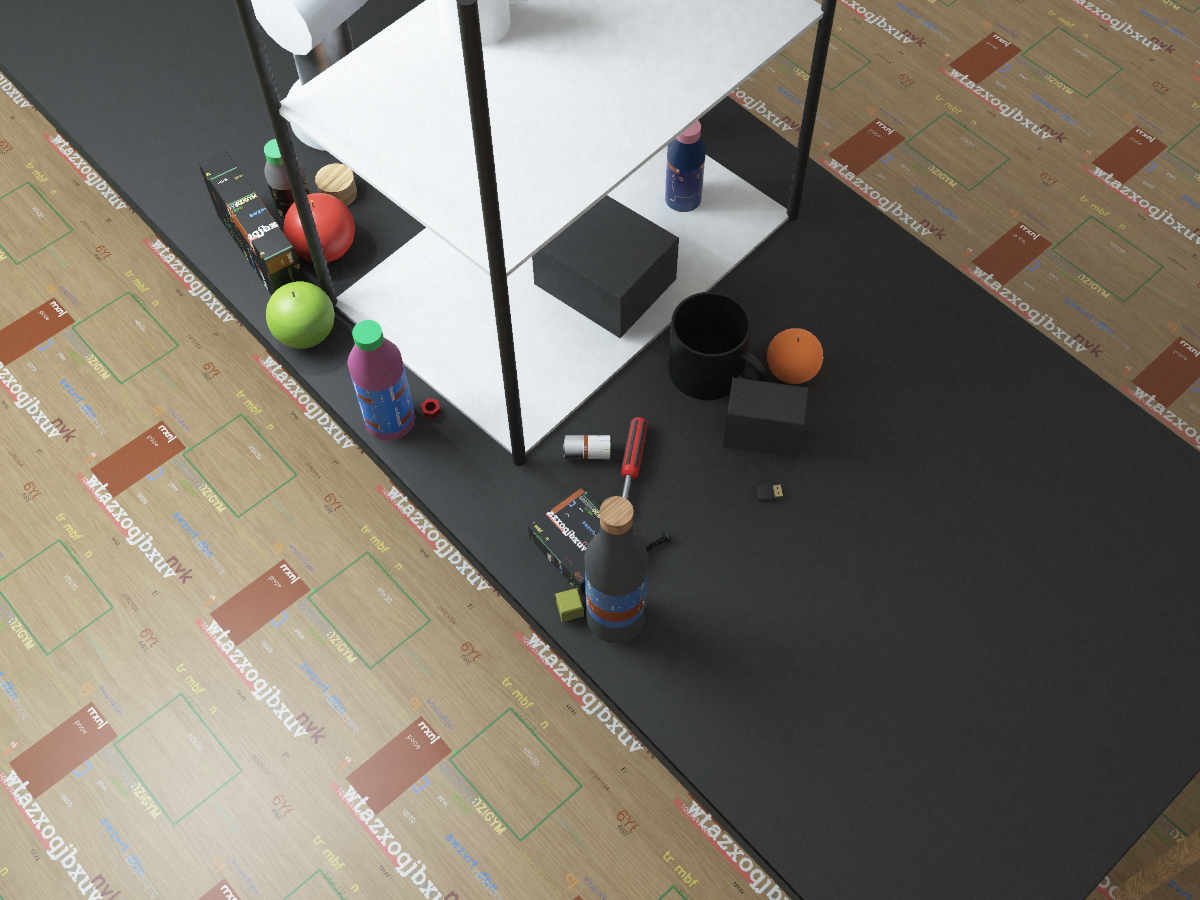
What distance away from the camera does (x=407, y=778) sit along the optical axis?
6.649ft

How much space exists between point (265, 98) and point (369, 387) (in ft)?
1.005

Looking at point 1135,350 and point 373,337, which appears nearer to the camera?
point 373,337

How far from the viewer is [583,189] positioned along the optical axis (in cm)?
127.4

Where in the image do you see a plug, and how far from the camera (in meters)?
(768, 492), 1.467 meters

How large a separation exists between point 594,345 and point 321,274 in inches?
12.68

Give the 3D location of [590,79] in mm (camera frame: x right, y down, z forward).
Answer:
(-9, -368, 1347)

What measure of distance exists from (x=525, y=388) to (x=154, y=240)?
130.6 cm

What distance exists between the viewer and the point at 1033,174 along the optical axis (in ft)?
8.609

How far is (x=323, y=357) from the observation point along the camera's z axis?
1571 mm

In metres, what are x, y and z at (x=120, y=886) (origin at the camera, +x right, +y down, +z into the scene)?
(-0.689, 0.627, 1.949)

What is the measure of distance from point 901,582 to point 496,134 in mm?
617

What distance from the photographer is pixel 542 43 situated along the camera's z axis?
1373mm

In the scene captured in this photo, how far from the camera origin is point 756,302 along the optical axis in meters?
1.607

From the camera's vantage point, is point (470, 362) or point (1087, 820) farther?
point (470, 362)

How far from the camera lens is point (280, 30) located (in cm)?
158.8

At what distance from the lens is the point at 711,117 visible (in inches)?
69.26

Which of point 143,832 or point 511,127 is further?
point 143,832
